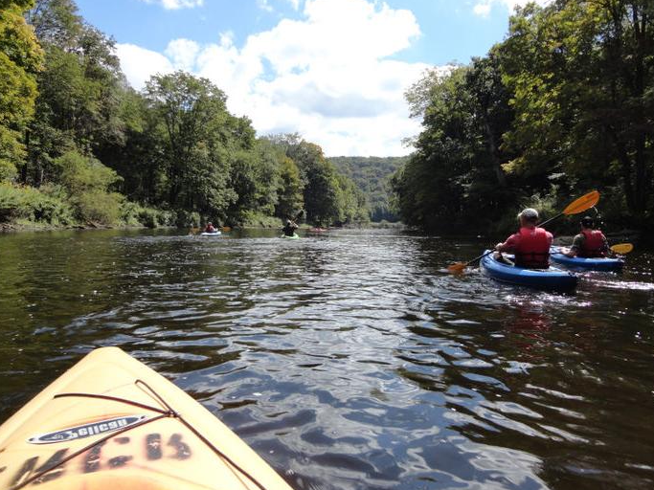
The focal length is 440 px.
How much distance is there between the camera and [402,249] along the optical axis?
17.3m

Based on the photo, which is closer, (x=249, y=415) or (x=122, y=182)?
(x=249, y=415)

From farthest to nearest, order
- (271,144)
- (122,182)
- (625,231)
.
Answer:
(271,144) → (122,182) → (625,231)

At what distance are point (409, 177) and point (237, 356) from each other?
135 ft

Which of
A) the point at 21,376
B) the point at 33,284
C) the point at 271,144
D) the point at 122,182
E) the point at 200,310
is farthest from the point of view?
the point at 271,144

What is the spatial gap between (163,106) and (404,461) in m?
49.0

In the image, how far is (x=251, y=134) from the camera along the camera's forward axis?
204ft

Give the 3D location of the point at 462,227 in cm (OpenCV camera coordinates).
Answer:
(1070, -139, 3494)

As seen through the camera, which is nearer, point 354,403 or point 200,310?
point 354,403

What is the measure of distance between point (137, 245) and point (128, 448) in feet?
53.0

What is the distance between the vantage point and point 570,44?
59.6 feet

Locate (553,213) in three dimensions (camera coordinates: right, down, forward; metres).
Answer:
(10.95, -1.50, 21.41)

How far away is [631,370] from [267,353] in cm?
332

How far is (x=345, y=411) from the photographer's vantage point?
3.22 meters

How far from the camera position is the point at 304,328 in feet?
17.7

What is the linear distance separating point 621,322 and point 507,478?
13.6 ft

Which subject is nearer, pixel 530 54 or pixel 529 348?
pixel 529 348

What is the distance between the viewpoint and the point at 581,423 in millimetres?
2993

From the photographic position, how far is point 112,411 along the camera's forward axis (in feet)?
7.39

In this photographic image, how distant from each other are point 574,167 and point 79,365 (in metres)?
20.3

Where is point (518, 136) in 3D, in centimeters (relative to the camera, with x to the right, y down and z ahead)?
(862, -489, 1999)

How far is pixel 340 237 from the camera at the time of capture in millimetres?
28949

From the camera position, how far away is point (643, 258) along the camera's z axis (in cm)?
1226
